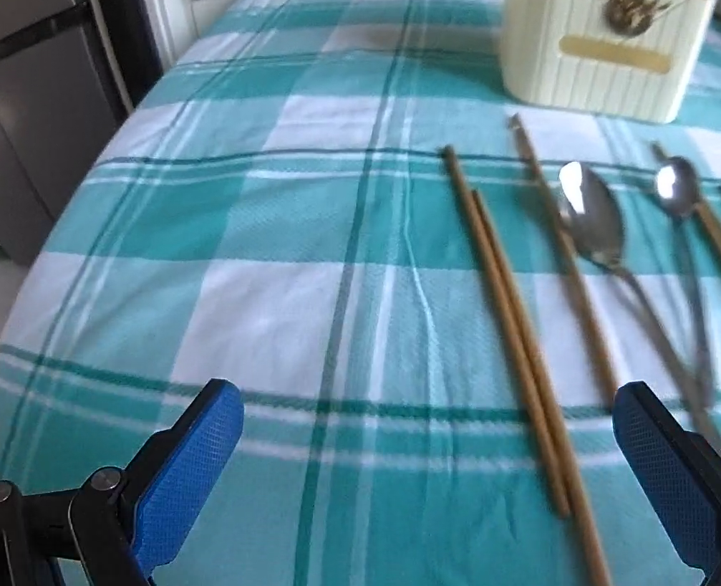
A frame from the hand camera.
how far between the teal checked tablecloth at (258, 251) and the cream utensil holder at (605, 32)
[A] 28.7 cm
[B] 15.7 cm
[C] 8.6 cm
A
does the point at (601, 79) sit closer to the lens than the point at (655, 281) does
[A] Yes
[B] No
B
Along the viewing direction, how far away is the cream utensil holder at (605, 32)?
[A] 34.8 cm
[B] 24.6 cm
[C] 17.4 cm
B
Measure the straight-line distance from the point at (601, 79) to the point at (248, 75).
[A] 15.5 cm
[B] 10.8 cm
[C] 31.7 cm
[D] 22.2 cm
C
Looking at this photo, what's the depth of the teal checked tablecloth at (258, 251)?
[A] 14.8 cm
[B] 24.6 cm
B
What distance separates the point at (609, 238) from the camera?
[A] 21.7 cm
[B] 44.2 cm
A
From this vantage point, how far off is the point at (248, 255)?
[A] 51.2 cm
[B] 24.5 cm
B
